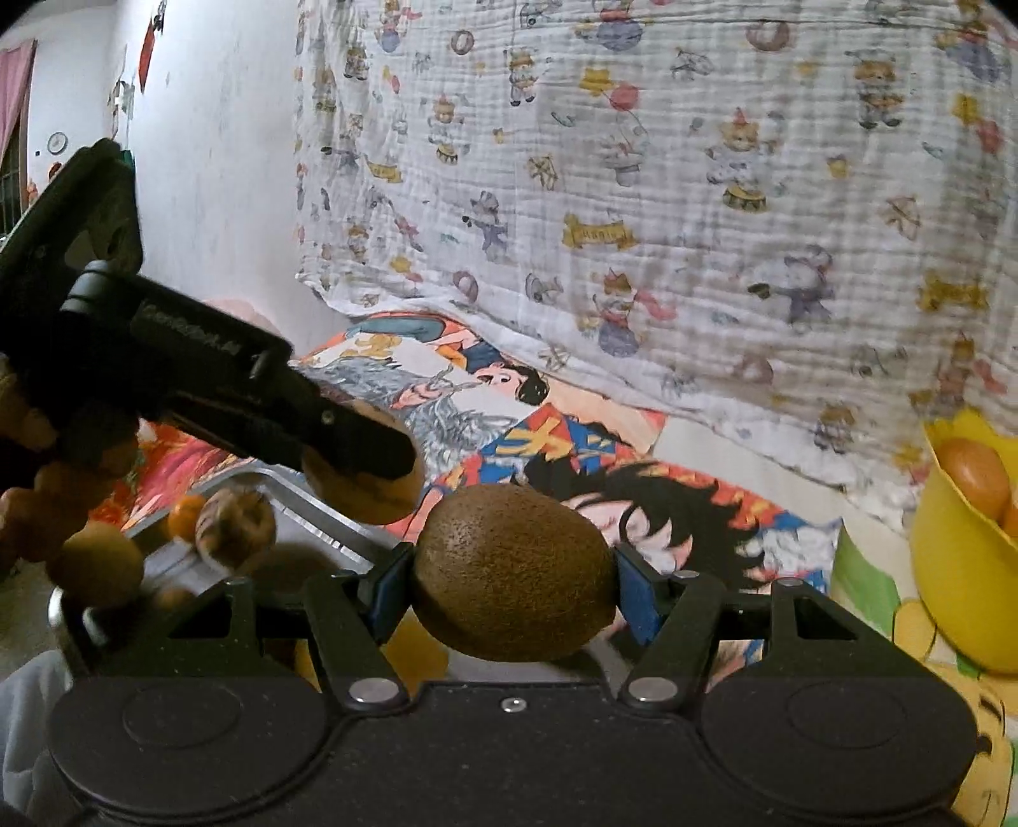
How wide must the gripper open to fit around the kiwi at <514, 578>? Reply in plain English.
I'd say 0.053 m.
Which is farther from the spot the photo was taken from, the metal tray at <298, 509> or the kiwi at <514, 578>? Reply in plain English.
The metal tray, I'd say.
